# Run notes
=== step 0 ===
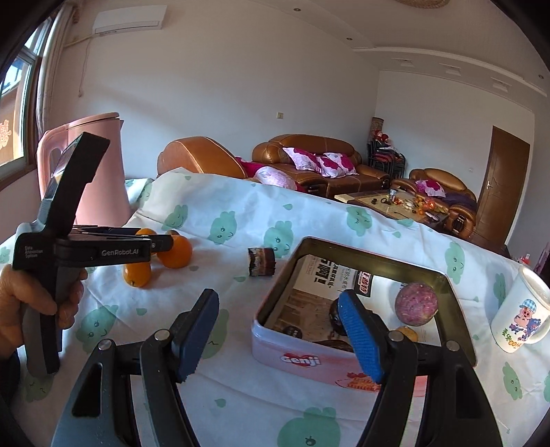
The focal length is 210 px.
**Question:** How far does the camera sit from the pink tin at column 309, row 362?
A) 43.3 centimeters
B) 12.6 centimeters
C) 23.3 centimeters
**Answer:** B

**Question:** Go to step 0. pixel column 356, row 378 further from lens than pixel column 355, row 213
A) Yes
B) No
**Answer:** B

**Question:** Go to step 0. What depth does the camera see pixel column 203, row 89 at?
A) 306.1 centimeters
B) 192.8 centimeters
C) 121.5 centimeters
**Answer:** B

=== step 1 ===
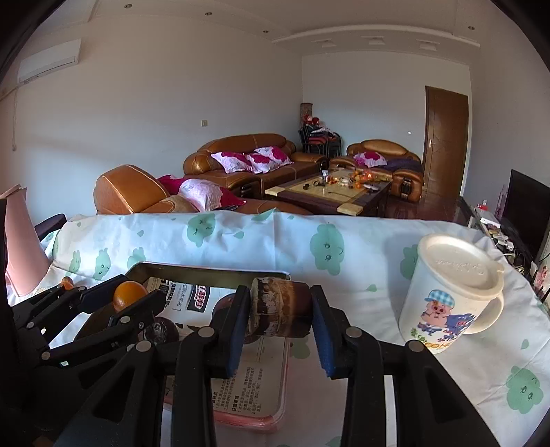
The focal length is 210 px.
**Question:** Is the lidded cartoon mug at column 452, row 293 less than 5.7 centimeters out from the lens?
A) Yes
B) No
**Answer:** B

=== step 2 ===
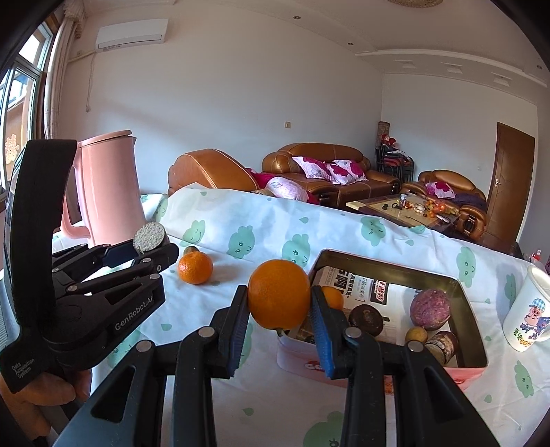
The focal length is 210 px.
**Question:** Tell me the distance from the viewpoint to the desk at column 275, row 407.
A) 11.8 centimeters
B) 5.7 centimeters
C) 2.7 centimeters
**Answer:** A

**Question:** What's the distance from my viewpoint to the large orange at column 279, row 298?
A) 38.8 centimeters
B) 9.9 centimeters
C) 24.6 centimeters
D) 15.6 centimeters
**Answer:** B

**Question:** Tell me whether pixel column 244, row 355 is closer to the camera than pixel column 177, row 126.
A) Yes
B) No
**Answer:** A

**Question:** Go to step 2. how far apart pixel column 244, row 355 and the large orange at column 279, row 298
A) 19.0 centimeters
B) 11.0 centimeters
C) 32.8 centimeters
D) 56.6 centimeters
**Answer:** B

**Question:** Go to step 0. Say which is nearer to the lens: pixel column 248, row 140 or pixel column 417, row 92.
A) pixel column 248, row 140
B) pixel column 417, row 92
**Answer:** A

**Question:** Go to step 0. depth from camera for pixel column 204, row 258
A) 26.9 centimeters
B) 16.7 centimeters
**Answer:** A

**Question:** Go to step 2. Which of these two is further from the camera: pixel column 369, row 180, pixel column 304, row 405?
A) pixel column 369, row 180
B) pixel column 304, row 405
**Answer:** A

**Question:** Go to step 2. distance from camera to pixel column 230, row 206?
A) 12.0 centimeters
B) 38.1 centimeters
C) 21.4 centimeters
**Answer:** B

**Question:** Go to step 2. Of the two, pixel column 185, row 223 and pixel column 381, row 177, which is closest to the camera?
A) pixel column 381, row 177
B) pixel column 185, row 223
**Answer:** B

